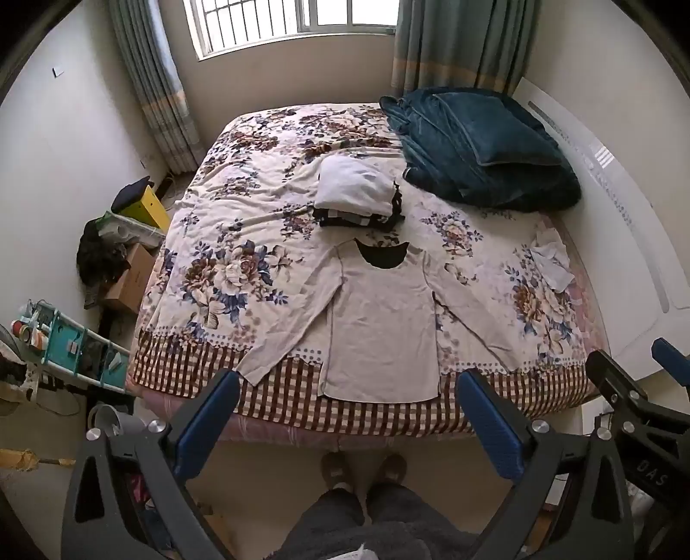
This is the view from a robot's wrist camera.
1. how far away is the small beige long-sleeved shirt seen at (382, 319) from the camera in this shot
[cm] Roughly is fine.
73 centimeters
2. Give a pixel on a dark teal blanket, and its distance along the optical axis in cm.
(483, 147), 82 centimeters
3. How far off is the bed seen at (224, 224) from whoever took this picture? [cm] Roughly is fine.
91 centimeters
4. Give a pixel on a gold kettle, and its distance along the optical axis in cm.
no gold kettle visible
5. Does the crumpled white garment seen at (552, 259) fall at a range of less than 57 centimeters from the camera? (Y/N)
N
